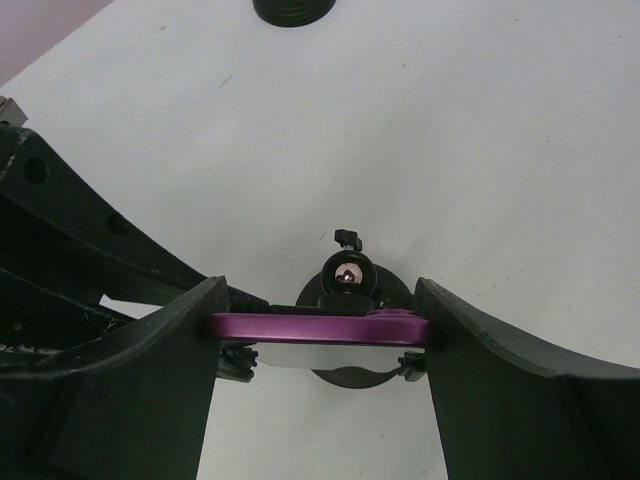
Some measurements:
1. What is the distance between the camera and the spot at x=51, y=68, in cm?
Somewhere near 51.4 cm.
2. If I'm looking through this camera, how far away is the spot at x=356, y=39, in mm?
Around 482 mm.
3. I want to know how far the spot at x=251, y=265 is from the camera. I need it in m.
Close to 0.388 m.
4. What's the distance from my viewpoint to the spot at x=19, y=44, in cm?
Estimated at 54.1 cm.
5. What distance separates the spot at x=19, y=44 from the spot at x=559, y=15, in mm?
I'd say 713 mm.
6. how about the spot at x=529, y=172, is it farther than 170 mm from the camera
yes
